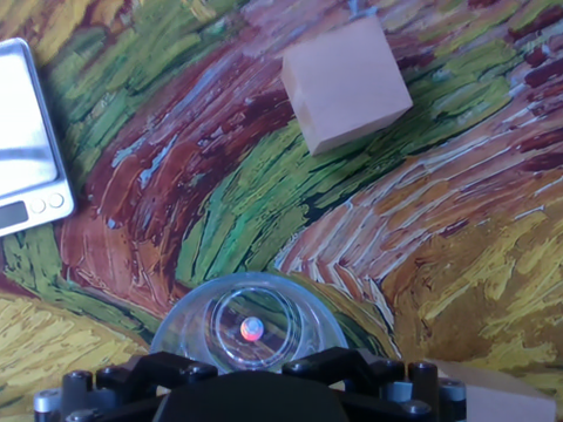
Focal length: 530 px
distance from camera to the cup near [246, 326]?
35.4 cm
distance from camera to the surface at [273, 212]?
36.2 cm
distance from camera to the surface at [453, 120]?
36.9 cm
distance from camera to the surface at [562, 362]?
36.4 cm
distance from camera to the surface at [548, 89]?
37.2 cm
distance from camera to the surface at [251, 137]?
36.3 cm
